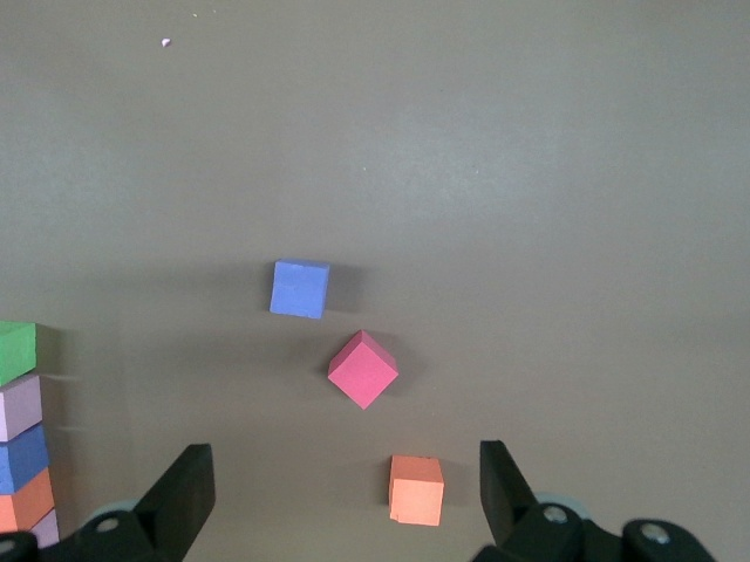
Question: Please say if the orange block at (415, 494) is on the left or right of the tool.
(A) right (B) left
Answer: (A)

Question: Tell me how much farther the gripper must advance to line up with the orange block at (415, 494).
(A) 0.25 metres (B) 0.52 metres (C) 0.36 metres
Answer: (C)

